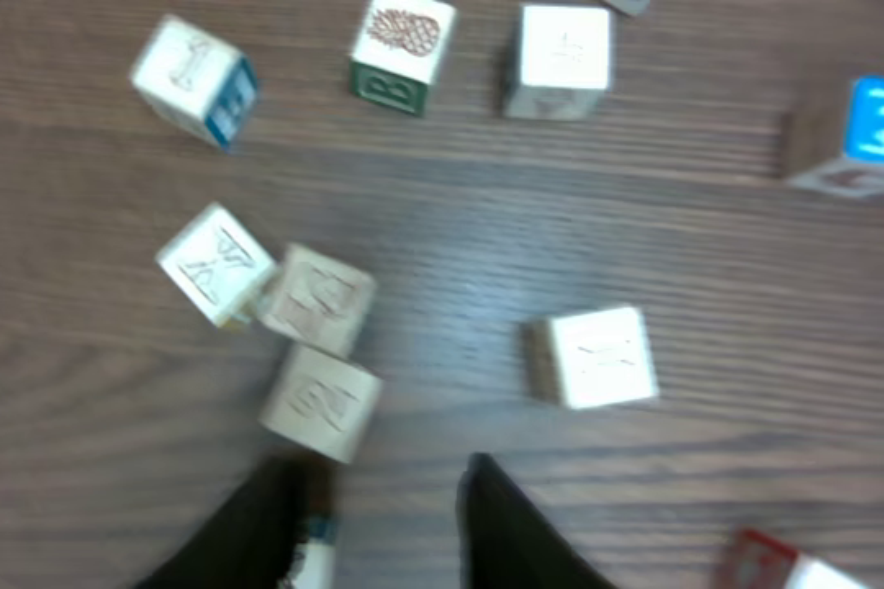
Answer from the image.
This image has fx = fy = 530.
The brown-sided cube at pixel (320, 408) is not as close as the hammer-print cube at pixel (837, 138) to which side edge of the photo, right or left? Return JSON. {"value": "right"}
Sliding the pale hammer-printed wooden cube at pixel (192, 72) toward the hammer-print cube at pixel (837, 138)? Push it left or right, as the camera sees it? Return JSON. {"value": "right"}
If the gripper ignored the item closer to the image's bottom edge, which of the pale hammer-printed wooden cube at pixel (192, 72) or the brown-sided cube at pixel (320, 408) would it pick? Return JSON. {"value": "the pale hammer-printed wooden cube"}
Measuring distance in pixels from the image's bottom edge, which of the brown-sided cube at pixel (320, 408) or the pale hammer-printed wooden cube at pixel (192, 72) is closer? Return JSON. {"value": "the brown-sided cube"}
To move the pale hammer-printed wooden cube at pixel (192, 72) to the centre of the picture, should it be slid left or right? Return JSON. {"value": "right"}
